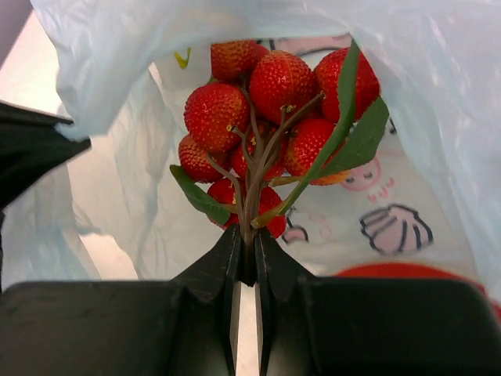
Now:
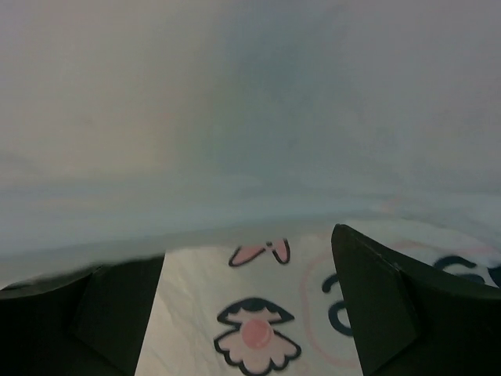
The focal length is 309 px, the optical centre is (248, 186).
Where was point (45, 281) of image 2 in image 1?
on the gripper
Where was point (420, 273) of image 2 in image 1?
on the gripper
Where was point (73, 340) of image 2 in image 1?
on the gripper
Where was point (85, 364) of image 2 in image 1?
on the gripper
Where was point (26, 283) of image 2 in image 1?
on the gripper
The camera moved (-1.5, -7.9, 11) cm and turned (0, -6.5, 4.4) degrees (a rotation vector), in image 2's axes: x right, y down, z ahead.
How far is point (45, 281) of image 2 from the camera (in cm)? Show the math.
In image 1: it moves with the camera, so can't triangulate
Estimated depth ≈ 7.9 cm
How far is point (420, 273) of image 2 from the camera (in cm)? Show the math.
In image 1: it moves with the camera, so can't triangulate
Estimated depth ≈ 8.2 cm
